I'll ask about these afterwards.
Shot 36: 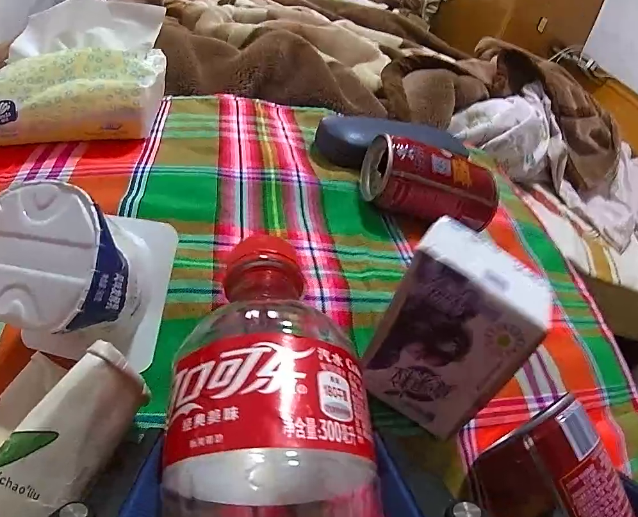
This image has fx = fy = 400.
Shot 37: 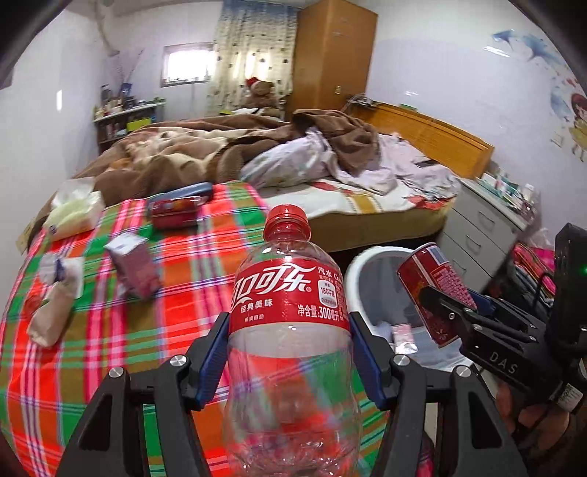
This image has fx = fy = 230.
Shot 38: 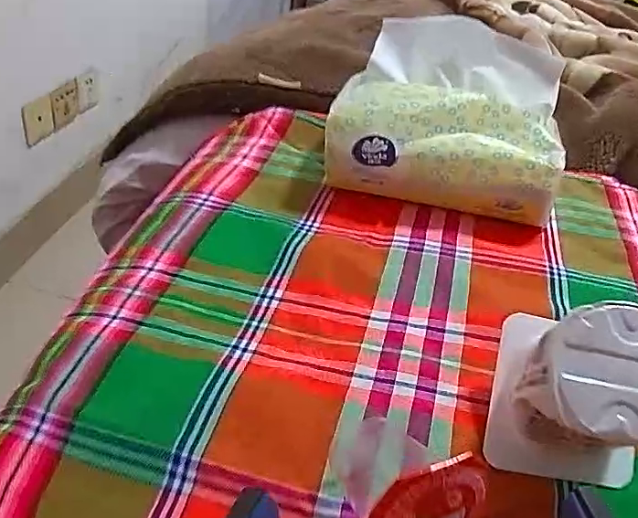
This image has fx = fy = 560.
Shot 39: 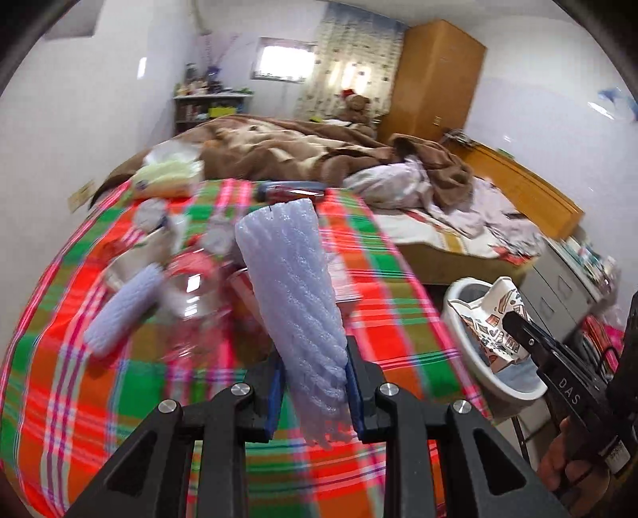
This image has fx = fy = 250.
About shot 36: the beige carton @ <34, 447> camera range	0.06 meters.
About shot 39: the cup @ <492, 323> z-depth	0.17 meters.
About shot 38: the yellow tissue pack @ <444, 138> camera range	0.30 meters.
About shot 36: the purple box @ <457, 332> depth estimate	0.12 meters.
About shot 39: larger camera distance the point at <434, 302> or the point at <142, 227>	The point at <434, 302>.
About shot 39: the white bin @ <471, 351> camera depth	0.25 meters.
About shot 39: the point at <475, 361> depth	0.24 meters.
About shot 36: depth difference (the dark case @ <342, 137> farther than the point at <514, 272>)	0.15 meters.
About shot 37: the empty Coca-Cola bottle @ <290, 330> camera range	0.09 meters.
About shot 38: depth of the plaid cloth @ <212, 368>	0.22 meters.
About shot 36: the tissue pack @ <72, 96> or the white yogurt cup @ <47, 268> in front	The white yogurt cup.
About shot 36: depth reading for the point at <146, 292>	0.14 meters.
